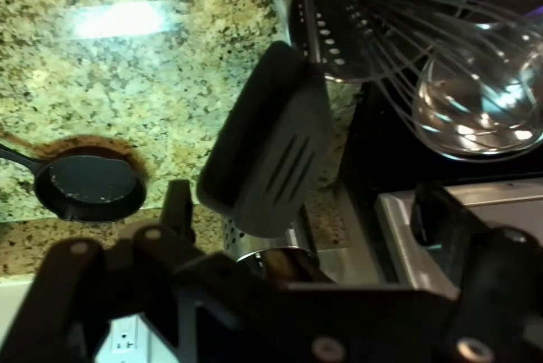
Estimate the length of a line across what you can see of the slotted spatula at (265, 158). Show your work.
True size ≈ 10.9 cm
Endpoints: (233, 219), (315, 68)
Size in pixels = √((315 - 233)² + (219 - 68)²) = 172 px
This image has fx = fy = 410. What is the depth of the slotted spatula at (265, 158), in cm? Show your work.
Distance from the camera = focal length × true size / size in pixels = 410 × 10.9 / 172 = 26.0 cm
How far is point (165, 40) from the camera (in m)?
0.470
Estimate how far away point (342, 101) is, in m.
0.564
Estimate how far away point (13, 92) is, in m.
0.500
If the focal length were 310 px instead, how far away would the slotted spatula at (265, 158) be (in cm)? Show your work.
Distance from the camera = focal length × true size / size in pixels = 310 × 10.9 / 172 = 19.6 cm
